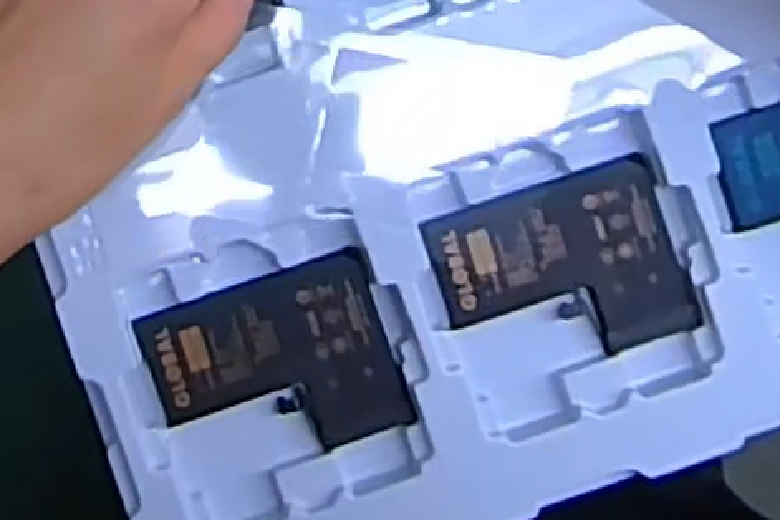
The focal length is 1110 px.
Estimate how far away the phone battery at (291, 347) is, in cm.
36.6
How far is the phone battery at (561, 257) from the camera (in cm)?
36.7
